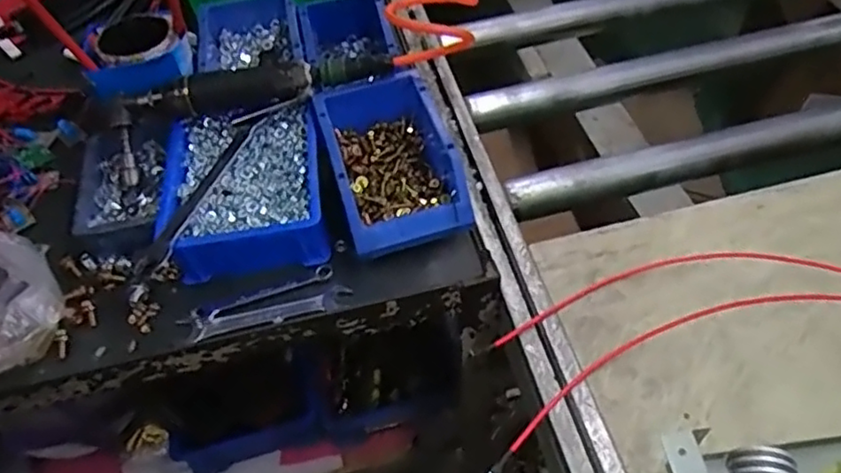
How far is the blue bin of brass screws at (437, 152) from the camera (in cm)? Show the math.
Opposite edges: (373, 82), (421, 244)
Actual size: about 16.7 cm
Size in pixels = sqrt((421 - 373)^2 + (244 - 82)^2) = 169 px
Focal length: about 640 px
Depth = focal length * actual size / size in pixels = 640 * 16.7 / 169 = 63.2 cm
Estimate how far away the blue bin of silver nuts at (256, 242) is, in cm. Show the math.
Opposite edges: (155, 224), (322, 199)
Actual size: about 16.4 cm
Size in pixels = sqrt((322 - 155)^2 + (224 - 199)^2) = 169 px
Depth = focal length * actual size / size in pixels = 640 * 16.4 / 169 = 62.1 cm
